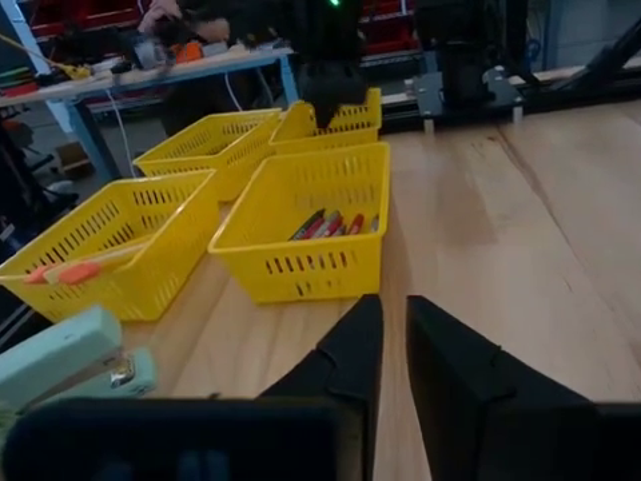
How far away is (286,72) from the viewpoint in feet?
7.041

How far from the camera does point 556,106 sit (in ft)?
1.653

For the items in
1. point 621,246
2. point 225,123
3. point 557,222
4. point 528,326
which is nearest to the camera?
point 528,326

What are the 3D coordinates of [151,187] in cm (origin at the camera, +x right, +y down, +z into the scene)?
(-15.7, -4.9, 42.0)

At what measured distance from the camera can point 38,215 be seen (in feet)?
7.329

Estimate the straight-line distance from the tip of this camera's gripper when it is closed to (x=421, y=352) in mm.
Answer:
21

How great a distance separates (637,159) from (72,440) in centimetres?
46.6

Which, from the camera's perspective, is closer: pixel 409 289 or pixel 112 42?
pixel 409 289

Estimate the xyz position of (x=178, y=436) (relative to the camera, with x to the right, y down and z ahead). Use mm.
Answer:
(-11, 16, 36)

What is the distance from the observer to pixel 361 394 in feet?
0.200

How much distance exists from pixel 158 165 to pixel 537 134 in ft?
1.341

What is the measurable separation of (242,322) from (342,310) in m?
0.069

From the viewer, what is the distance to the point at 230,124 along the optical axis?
573 mm

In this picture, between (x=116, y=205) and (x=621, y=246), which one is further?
(x=116, y=205)

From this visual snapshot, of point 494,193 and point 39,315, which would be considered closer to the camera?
point 39,315

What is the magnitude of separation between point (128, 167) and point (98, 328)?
2940mm

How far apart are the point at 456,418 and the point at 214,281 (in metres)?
0.302

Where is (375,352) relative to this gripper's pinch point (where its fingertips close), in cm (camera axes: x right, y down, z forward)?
(-1.1, -0.1, -3.4)

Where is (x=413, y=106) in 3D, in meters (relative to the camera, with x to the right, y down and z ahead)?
(0.125, -0.180, 0.571)

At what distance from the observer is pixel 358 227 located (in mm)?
358

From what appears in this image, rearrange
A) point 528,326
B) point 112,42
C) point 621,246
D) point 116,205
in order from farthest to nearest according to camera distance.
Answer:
1. point 112,42
2. point 116,205
3. point 621,246
4. point 528,326

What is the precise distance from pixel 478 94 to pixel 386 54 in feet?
11.183

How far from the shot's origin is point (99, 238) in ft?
1.307

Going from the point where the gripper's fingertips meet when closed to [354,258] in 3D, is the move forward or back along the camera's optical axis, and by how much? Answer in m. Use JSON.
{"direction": "forward", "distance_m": 0.158}

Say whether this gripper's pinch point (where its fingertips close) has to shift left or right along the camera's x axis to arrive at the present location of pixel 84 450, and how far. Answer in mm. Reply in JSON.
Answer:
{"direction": "left", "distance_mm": 40}

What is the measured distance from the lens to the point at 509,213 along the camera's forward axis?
1.124ft

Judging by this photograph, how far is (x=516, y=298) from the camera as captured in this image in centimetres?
26.1
